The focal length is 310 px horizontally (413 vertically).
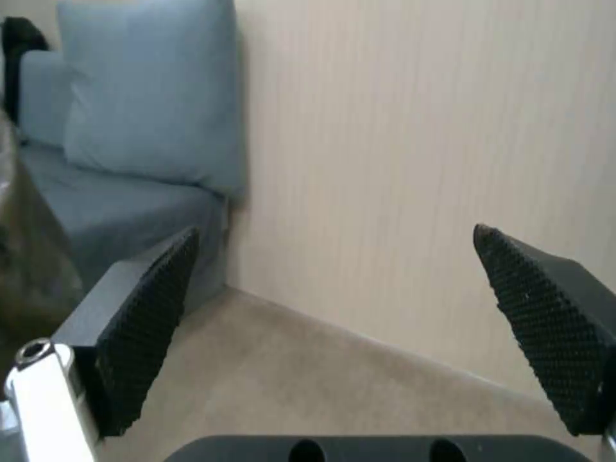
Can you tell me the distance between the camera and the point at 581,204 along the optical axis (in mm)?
657

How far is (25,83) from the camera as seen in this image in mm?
1214

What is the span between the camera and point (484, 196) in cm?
73.0

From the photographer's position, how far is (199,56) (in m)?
0.85

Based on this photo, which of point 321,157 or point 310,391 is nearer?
point 310,391

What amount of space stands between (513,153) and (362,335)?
52.6 centimetres

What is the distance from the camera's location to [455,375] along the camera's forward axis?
83.4 cm

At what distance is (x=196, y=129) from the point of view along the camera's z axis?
890 mm

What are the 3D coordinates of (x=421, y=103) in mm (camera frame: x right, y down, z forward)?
(267, -227, 750)

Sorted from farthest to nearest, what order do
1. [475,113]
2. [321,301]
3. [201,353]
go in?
[321,301] → [201,353] → [475,113]

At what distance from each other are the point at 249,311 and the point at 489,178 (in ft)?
2.40

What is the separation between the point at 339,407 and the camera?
71.1 centimetres

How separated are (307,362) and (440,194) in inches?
18.35

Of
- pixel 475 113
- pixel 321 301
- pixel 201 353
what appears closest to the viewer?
pixel 475 113

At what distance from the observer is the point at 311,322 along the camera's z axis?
0.99 meters

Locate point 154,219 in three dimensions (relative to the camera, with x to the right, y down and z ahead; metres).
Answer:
(-0.377, -0.019, 0.763)

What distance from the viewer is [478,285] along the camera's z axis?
0.77m

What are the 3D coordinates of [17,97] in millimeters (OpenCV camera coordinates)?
(-1160, -396, 1244)

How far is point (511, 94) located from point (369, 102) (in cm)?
30.8

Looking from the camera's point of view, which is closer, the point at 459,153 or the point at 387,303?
the point at 459,153

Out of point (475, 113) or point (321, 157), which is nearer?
point (475, 113)

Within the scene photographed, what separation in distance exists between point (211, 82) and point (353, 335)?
0.68 meters

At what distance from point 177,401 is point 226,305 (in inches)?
14.10
